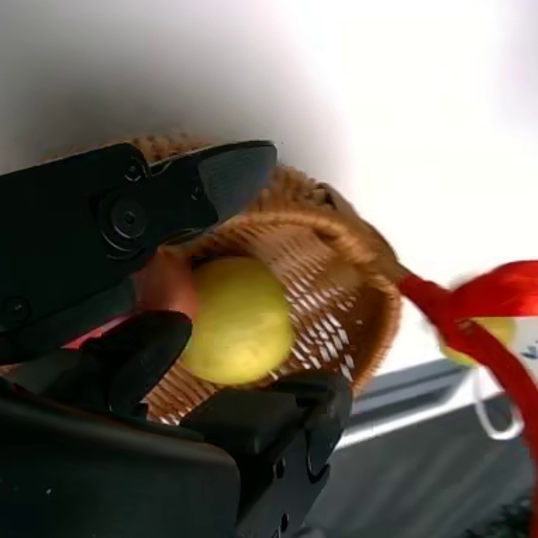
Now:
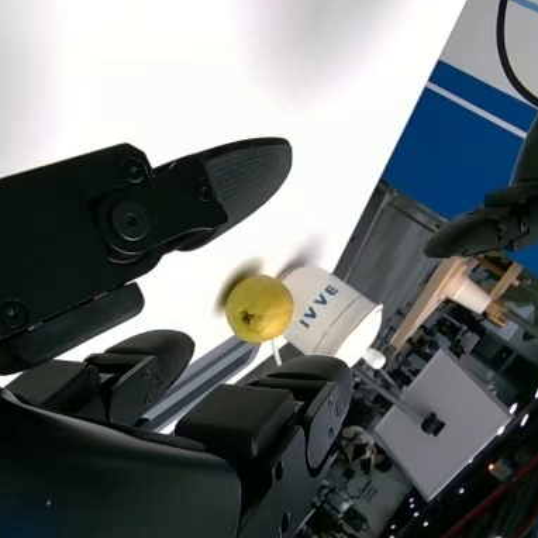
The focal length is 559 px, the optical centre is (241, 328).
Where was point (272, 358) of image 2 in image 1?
[467, 409]
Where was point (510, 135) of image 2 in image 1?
out of view
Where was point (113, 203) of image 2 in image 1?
on the gripper
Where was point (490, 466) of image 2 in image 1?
out of view
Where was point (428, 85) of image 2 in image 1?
out of view
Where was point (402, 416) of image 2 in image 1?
out of view
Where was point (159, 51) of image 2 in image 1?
out of view
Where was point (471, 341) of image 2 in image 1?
out of view
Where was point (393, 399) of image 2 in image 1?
out of view
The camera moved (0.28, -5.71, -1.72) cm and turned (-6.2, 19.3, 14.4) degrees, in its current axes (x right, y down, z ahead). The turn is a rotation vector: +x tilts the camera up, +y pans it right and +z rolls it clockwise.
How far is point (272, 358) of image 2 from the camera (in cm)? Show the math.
Same point in image 1: (467, 409)
Lens distortion: small
Without the rotation = (467, 409) rotated by (6.2, -19.3, -14.4) degrees = (273, 313)
Disparity in y = 313 - 358 = -45 px
Pixels from centre = 313 - 328 = -15 px
Depth = (focal length * move down - pixels from centre * move ahead) / disparity = (559 * (-5.71) - (-15) * (-1.72)) / (-45) = (-3191.89 - 25.8) / (-45) = -3217.69 / (-45) = 71.5 cm
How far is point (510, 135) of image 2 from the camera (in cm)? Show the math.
Same point in image 1: out of view, so can't triangulate
Estimated depth ≈ 100.3 cm
